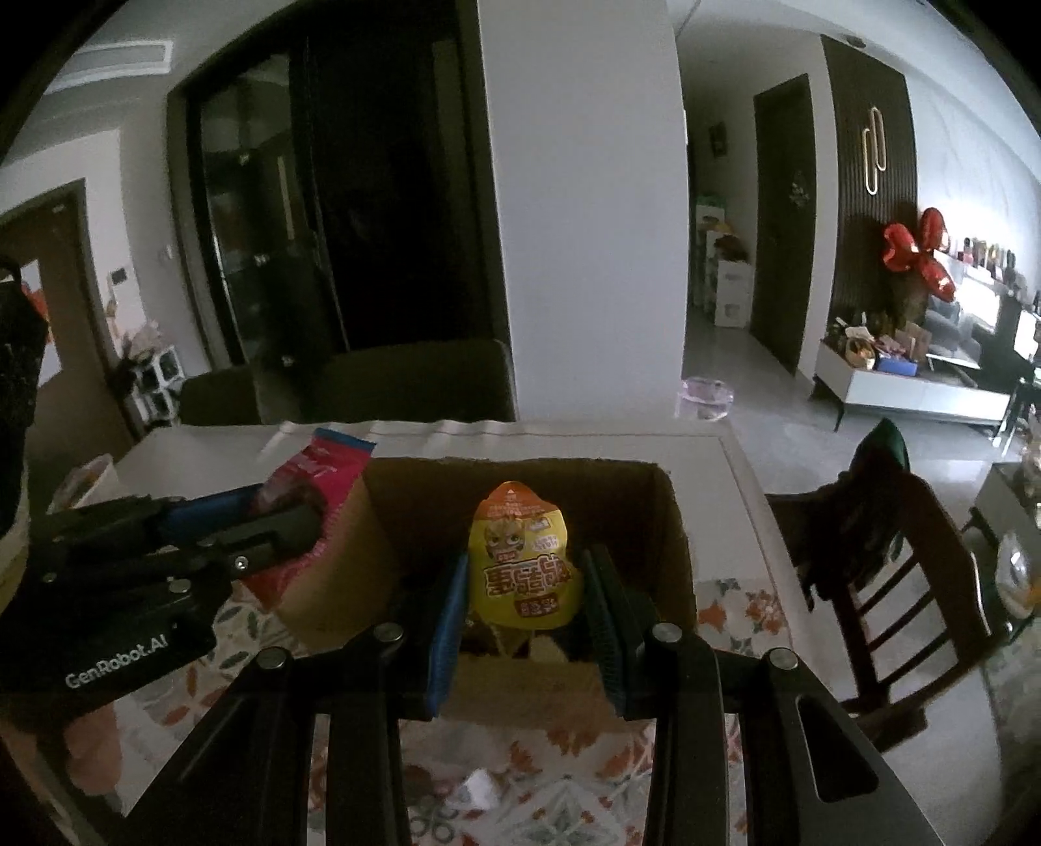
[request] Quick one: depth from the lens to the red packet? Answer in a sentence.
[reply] From the viewpoint of this photo, the red packet is 14.1 cm away.
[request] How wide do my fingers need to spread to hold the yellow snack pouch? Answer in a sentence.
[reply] In reality, the yellow snack pouch is 2.8 cm wide.
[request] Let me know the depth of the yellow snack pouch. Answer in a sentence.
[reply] The yellow snack pouch is at a depth of 10.8 cm.
